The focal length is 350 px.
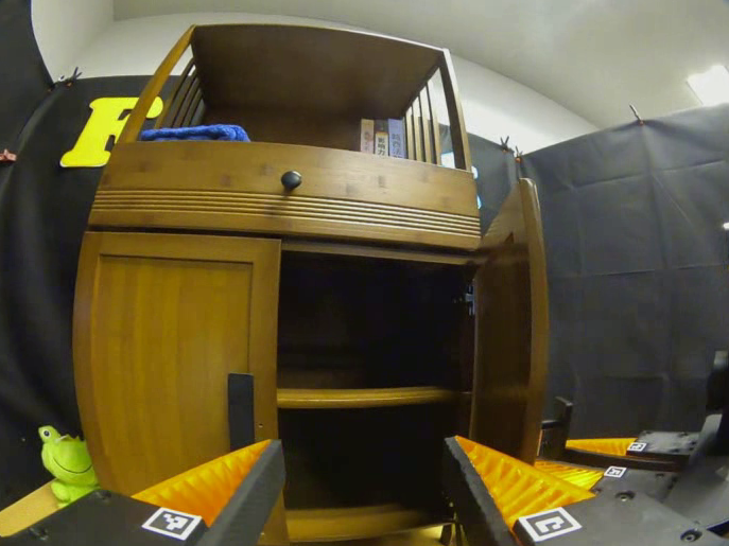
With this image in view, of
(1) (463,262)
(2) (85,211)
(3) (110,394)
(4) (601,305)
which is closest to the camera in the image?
(3) (110,394)

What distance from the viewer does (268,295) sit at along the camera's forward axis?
1.331 ft

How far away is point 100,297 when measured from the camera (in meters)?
0.339

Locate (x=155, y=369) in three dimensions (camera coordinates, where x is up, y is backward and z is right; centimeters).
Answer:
(-13.4, -34.9, -26.0)

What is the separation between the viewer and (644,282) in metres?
0.873

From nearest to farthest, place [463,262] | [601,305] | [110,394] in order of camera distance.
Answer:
[110,394], [463,262], [601,305]

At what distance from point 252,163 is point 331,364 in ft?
1.753

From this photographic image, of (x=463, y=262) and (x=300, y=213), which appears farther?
(x=463, y=262)

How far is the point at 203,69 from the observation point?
0.645 metres

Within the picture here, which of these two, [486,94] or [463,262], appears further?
[486,94]

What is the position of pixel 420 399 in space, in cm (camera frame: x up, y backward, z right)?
(-19.5, -42.9, 7.7)

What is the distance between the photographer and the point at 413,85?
0.752 meters

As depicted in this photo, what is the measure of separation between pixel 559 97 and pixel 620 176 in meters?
1.406

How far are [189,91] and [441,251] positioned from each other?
2.406ft

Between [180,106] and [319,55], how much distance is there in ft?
1.148

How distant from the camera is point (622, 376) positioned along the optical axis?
882 millimetres

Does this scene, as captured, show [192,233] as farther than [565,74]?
No

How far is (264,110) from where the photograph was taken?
84.5cm

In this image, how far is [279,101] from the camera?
2.681 feet

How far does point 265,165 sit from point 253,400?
1.112 feet

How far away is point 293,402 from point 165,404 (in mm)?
169

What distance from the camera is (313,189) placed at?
0.437m

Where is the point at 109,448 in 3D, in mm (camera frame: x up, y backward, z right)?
(-267, -302, -345)
